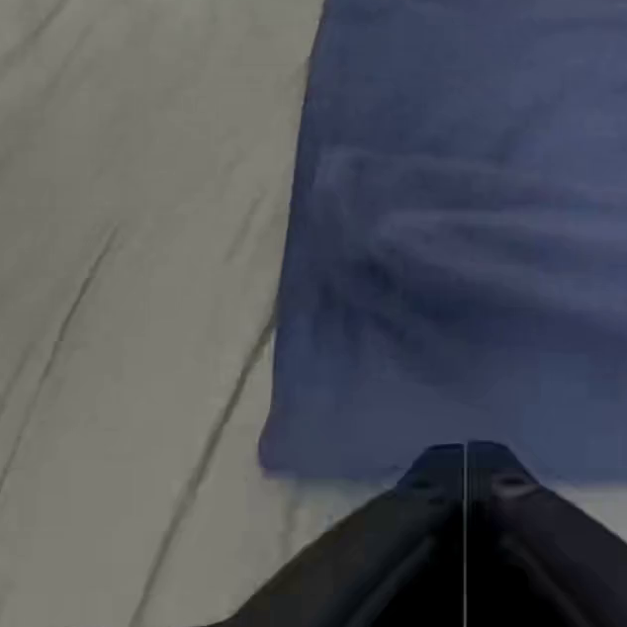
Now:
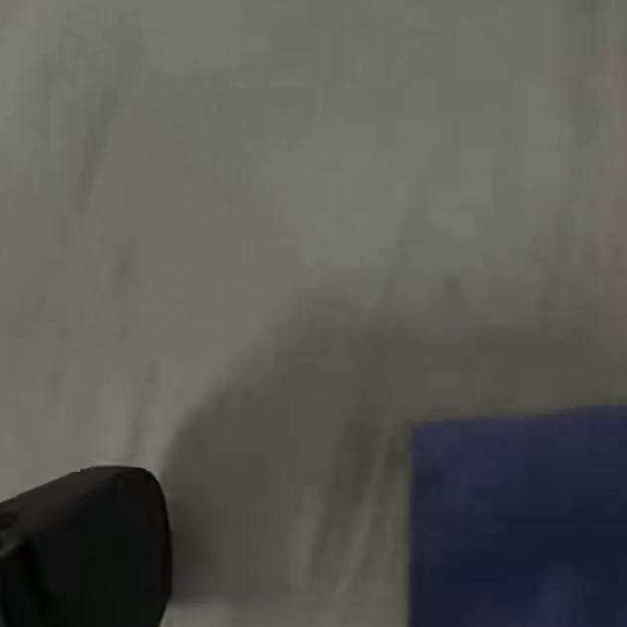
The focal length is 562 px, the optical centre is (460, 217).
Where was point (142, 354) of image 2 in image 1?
[248, 42]
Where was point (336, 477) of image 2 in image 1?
[314, 73]
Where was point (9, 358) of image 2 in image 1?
[183, 43]
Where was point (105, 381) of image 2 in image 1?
[230, 48]
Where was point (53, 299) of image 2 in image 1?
[210, 28]
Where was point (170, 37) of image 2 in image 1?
out of view
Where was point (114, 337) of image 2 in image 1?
[237, 38]
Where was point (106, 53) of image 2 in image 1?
out of view
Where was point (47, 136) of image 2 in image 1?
out of view
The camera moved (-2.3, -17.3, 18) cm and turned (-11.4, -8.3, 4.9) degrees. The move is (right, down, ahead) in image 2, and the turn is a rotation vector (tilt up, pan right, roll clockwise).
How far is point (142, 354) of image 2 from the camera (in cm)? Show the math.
Same point in image 1: (248, 42)
Lens distortion: too large to triangulate
Depth by eye: about 9.9 cm
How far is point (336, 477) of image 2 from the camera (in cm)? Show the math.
Same point in image 1: (314, 73)
Lens distortion: too large to triangulate
Depth by eye: about 9.2 cm
